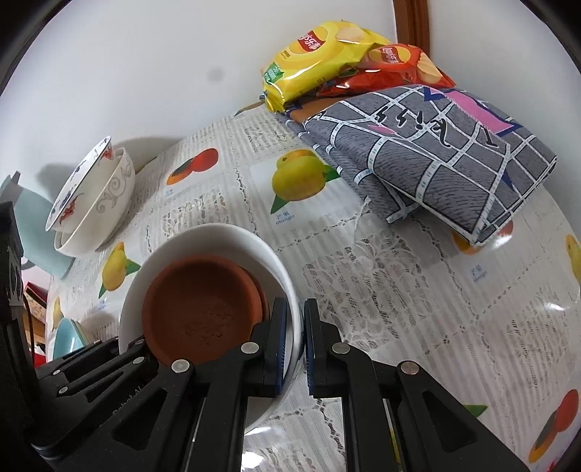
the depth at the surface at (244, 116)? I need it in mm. 307 mm
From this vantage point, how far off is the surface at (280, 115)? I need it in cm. 27.1 cm
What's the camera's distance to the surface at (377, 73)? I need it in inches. 8.6 in
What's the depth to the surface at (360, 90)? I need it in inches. 9.7 in
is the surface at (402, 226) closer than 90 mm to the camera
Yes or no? no
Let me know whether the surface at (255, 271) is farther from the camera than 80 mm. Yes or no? yes
